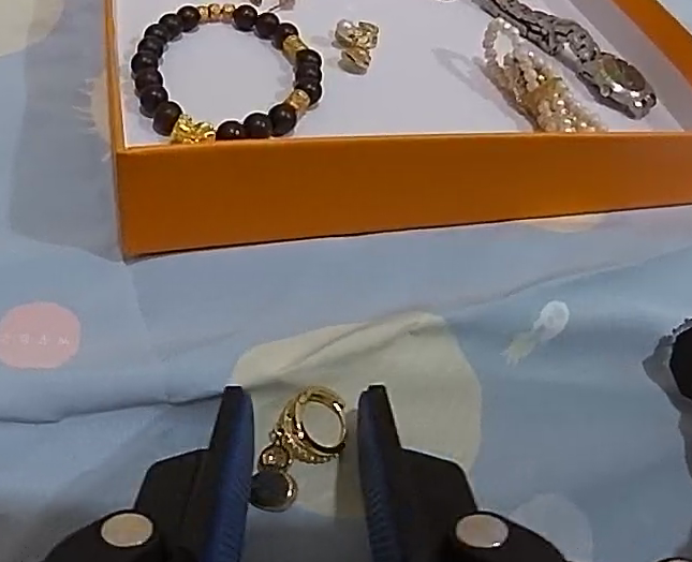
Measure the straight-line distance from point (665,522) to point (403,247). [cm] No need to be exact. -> 9
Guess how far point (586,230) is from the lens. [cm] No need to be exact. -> 18
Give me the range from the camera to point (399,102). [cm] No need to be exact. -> 20
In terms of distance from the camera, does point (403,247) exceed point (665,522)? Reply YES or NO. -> YES
